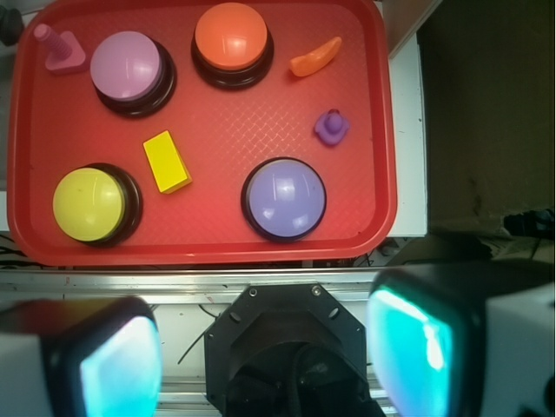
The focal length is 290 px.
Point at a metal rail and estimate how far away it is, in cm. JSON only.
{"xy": [201, 280], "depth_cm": 28.8}
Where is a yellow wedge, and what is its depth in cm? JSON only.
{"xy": [167, 162], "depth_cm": 28.2}
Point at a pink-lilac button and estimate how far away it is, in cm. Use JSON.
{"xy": [129, 66], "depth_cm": 26.6}
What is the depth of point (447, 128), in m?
0.311
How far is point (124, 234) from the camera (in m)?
0.280
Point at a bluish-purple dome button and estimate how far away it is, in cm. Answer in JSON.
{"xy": [284, 198], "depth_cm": 26.7}
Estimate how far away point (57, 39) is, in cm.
26.3
